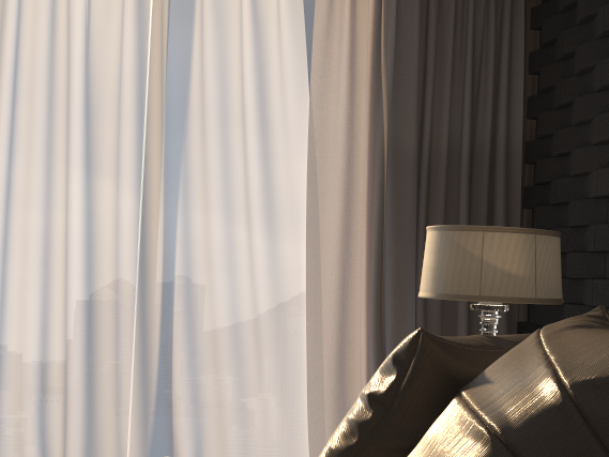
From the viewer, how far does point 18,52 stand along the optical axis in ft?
12.1

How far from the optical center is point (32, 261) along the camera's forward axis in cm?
370

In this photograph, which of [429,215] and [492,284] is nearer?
[492,284]

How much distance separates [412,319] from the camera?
3.98 m

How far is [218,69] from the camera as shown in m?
3.92

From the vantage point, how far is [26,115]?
145 inches

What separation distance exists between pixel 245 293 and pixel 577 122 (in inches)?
58.7

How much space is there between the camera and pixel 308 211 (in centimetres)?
397

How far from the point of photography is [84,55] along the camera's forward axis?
12.5 feet

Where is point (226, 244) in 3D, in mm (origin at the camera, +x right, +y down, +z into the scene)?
(-311, 66, 3901)

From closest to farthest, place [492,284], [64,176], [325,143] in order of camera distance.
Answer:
[492,284]
[64,176]
[325,143]

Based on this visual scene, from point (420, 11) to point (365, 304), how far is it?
50.9 inches

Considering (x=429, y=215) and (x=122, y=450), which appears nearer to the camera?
(x=122, y=450)

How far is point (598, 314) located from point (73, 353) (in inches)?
99.7

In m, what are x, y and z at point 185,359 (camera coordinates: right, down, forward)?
(-0.47, 0.53, 3.87)

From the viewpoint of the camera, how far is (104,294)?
12.2ft

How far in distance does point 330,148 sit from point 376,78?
1.19ft

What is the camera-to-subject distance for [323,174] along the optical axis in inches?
156

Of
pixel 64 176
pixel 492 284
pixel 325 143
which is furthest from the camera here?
pixel 325 143

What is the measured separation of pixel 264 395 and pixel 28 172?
1.27m

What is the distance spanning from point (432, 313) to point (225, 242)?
3.05 feet

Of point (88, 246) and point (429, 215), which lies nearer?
point (88, 246)

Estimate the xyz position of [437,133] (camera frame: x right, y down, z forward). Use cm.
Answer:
(59, -42, 414)
